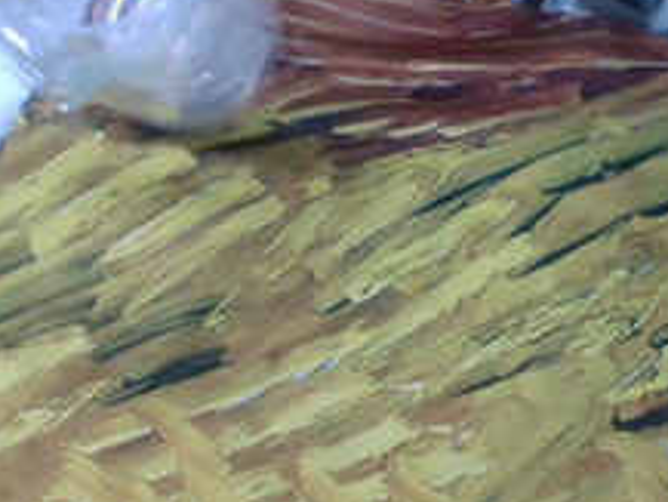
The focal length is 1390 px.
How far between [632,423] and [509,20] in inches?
6.27

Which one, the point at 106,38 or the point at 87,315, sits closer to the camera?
the point at 106,38

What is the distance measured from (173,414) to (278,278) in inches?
2.53

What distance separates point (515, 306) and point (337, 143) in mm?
92

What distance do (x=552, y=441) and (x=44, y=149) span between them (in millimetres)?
223

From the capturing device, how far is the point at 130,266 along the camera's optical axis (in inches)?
21.52

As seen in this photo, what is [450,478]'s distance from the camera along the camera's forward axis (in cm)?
51.5

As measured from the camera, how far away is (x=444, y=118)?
528 mm

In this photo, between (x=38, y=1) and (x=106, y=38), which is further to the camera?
(x=38, y=1)

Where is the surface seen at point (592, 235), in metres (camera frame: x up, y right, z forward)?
(0.006, 0.096, 0.513)

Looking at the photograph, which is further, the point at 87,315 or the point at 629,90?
the point at 87,315

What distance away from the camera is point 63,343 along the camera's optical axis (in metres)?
0.55

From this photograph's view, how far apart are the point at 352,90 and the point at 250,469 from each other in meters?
0.15

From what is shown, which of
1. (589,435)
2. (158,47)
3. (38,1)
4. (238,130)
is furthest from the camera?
(238,130)

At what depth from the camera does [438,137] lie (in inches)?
20.79

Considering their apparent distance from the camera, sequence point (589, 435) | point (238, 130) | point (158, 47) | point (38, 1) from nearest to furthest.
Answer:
point (158, 47) → point (38, 1) → point (589, 435) → point (238, 130)

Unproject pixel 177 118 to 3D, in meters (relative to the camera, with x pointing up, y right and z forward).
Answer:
(0.048, -0.056, 0.524)

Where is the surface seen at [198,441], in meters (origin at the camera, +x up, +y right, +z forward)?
(-0.072, -0.050, 0.535)

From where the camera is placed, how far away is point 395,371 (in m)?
0.52

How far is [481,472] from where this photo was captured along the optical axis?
1.683ft

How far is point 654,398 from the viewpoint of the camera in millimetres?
503

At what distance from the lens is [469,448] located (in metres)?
0.52

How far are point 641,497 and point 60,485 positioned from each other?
8.62 inches
